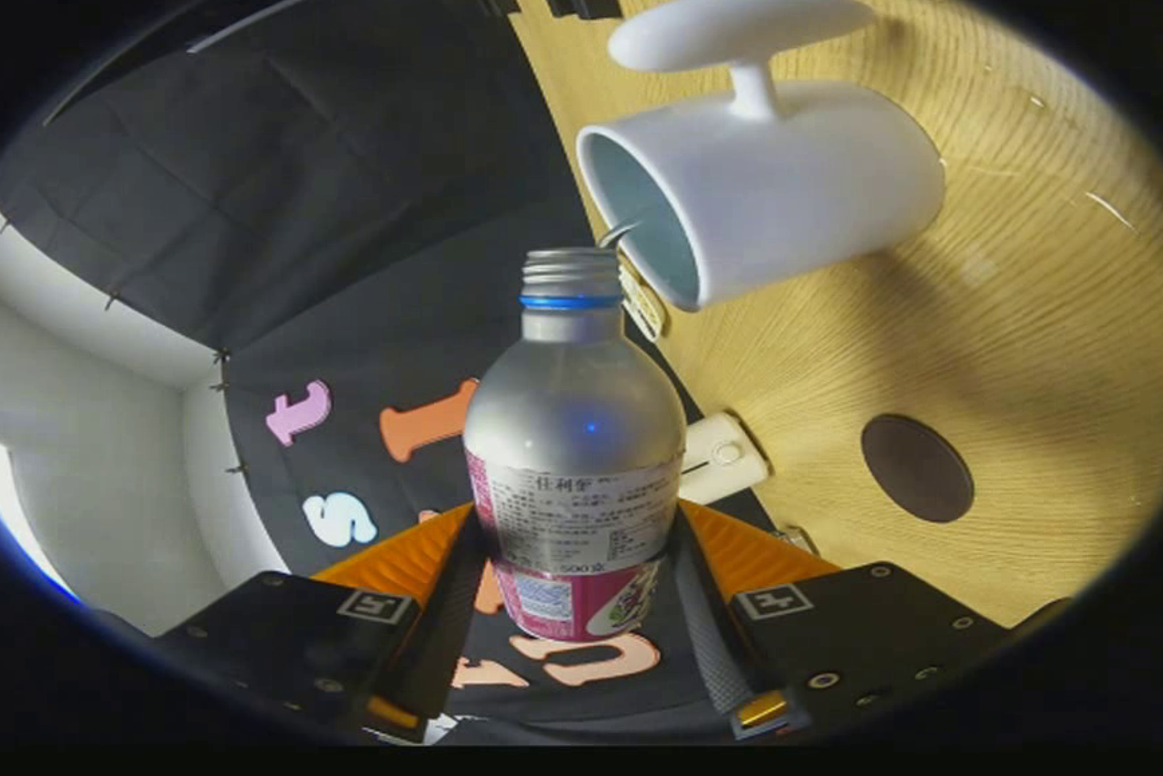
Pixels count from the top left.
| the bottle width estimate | 5.4 cm |
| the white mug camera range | 8.7 cm |
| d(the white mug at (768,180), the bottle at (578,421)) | 7.8 cm |
